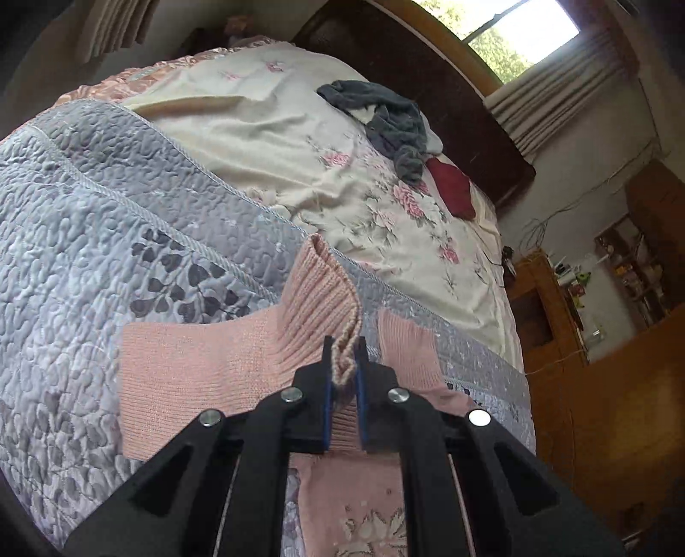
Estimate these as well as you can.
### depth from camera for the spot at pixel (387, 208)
75.7cm from the camera.

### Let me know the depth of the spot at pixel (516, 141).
Close to 128.9cm.

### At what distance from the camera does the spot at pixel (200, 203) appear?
About 35.2cm.

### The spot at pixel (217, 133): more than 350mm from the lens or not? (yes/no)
yes

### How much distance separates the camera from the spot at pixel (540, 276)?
I'd say 183.9cm.

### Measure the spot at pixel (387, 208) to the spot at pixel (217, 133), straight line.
Roughly 51.3cm.

